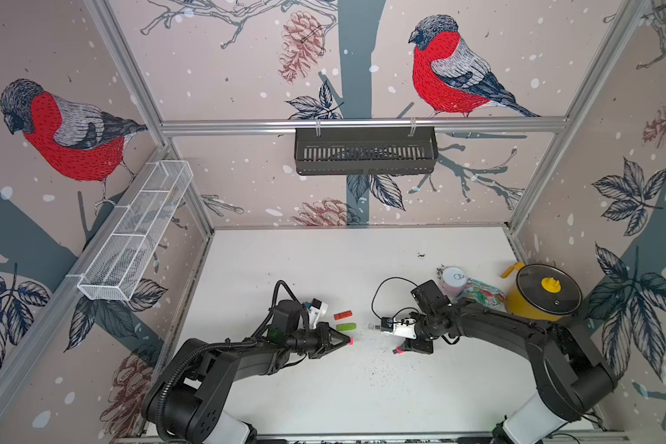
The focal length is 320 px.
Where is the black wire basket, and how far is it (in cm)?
(370, 149), 107.7 cm
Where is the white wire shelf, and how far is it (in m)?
(140, 218), 0.826 m
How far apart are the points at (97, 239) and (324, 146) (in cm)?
62.2
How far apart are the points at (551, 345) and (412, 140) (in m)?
0.677
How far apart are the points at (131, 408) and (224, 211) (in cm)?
69.3
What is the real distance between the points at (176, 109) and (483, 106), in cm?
88.9
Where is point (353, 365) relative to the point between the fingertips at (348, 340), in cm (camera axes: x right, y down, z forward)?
1.4, 8.0, 3.3
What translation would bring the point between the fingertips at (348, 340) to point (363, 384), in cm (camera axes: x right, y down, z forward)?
4.2, 12.0, 0.4
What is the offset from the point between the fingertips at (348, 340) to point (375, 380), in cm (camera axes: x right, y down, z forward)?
7.4, 11.1, 0.6
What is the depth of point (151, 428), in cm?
79.7
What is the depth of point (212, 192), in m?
1.157
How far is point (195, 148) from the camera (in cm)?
101.2
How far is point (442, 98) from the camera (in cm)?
91.9
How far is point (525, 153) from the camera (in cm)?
103.3
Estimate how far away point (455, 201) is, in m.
1.203
